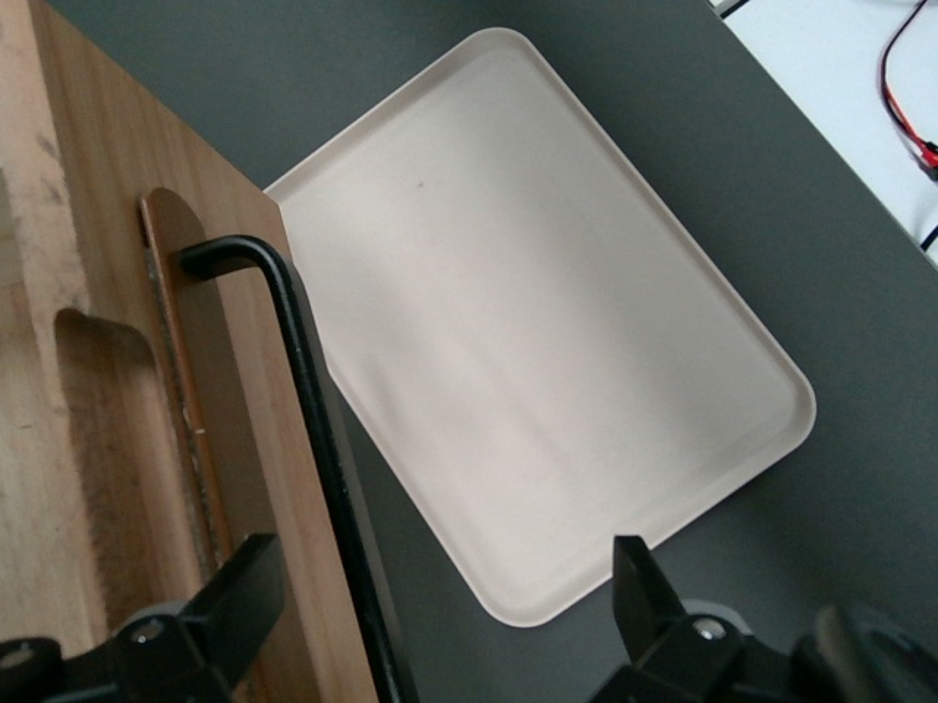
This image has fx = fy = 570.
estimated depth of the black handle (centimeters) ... 16.8
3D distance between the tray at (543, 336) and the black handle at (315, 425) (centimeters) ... 26.9
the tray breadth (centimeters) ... 27.5
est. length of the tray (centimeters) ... 39.0
